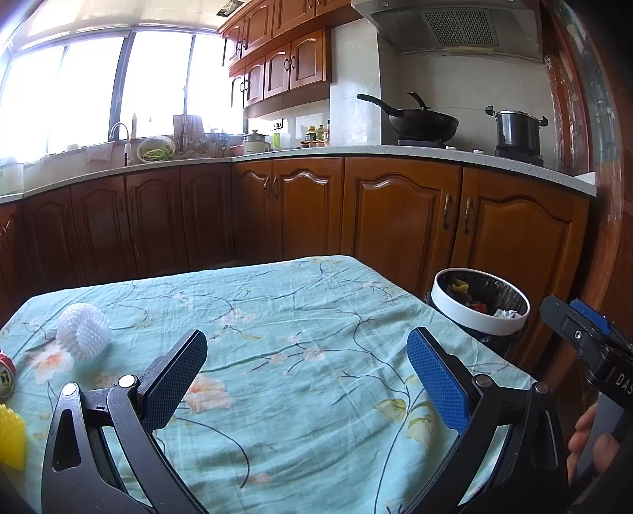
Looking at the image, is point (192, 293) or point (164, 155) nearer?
point (192, 293)

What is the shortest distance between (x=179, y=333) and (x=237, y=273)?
205 millimetres

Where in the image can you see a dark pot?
[516,129]

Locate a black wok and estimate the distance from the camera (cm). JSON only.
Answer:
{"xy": [423, 123], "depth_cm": 76.2}

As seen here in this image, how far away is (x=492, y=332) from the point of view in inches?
10.46

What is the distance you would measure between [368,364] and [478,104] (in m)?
1.345

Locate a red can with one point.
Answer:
(6, 374)

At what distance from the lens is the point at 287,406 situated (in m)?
0.197

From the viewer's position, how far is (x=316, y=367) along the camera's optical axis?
247mm

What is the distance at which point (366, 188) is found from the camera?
2.777 feet

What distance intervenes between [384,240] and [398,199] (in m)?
0.161

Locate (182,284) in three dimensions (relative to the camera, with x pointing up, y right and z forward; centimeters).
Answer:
(-4.8, -23.2, 42.0)

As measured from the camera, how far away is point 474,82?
77.6 cm

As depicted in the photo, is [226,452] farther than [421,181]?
No

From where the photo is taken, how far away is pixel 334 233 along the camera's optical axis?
101.0 centimetres

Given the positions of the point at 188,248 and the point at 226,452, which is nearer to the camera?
the point at 226,452

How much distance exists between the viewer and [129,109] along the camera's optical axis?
1319mm

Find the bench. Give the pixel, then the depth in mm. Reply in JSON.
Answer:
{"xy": [277, 316], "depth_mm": 342}

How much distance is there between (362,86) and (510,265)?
107.7cm

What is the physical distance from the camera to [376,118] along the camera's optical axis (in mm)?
1021

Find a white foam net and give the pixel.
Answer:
(84, 330)

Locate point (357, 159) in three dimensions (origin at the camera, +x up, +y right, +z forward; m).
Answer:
(0.372, 0.194, 0.838)
